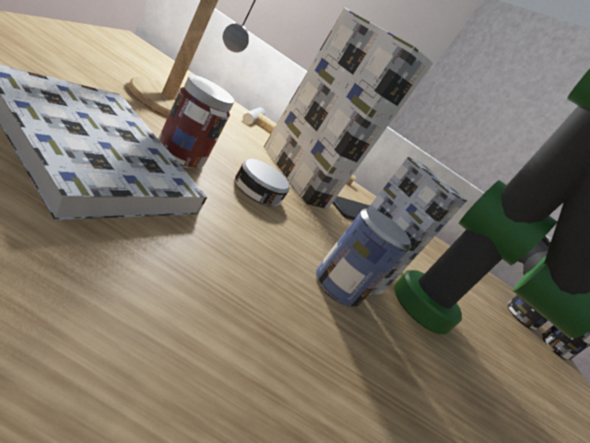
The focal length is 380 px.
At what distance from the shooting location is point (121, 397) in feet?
0.801

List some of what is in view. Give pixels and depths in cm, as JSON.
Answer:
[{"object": "book", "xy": [90, 151], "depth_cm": 39.2}, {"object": "can", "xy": [262, 183], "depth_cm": 56.0}, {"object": "jar", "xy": [195, 122], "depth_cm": 49.8}]

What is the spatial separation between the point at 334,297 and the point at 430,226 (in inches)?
6.08

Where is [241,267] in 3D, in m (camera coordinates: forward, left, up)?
(0.426, 0.060, -0.051)

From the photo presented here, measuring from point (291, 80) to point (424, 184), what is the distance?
1.950 feet

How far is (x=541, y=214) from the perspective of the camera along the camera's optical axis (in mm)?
468

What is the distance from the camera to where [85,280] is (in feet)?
0.982

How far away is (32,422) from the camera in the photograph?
0.208 meters

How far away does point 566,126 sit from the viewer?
0.417 m

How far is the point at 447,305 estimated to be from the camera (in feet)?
1.825

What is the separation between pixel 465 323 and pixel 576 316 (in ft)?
0.612

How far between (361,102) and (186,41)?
312mm

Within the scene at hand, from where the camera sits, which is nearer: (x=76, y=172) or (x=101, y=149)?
(x=76, y=172)

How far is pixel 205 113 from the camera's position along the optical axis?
1.616ft

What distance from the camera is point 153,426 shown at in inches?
9.48

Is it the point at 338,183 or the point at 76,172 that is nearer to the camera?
the point at 76,172

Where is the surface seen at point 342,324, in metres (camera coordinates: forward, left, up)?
(0.445, -0.056, -0.121)

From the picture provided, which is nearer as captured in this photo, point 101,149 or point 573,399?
point 101,149
